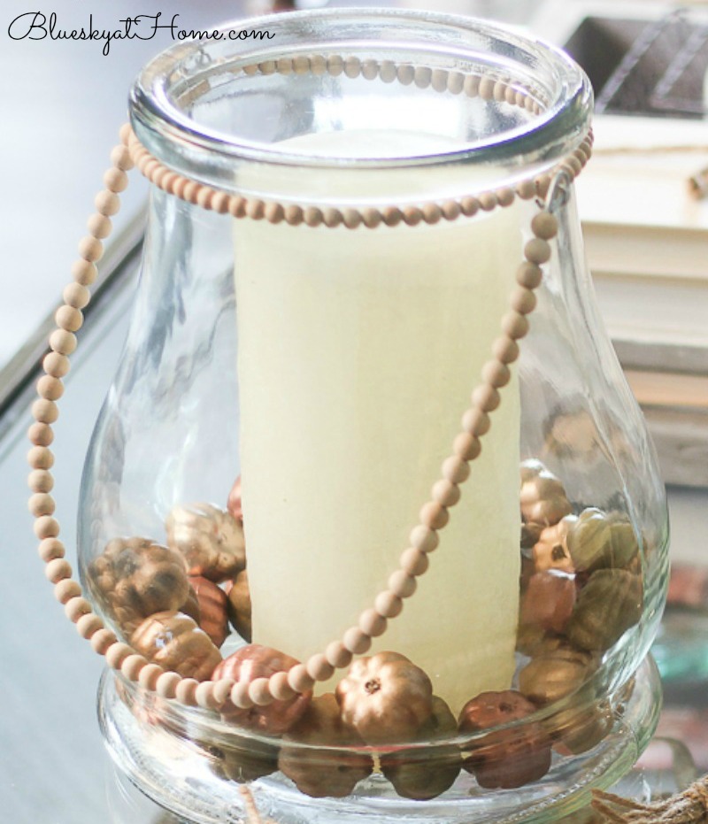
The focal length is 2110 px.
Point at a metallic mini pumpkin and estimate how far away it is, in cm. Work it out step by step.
Location: (137, 581)
Opposite edges: (88, 586), (186, 576)
Apparent span = √((186 − 88)² + (586 − 576)²) = 99 px
Physical span ≈ 2.8 cm
Depth = focal length × physical span / apparent span = 2110 × 2.8 / 99 = 59.7 cm
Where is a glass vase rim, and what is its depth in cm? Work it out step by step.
Location: (487, 149)
Opposite edges: (129, 96), (589, 92)
Apparent span = √((589 − 129)² + (96 − 92)²) = 460 px
Physical span ≈ 12.0 cm
Depth = focal length × physical span / apparent span = 2110 × 12.0 / 460 = 55.0 cm
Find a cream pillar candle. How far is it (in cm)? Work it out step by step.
Location: (376, 429)
Opposite edges: (345, 133), (456, 708)
Apparent span = √((456 − 345)² + (708 − 133)²) = 586 px
Physical span ≈ 15.3 cm
Depth = focal length × physical span / apparent span = 2110 × 15.3 / 586 = 55.1 cm
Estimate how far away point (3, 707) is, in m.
0.664
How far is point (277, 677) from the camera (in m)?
0.548
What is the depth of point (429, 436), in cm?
55.2
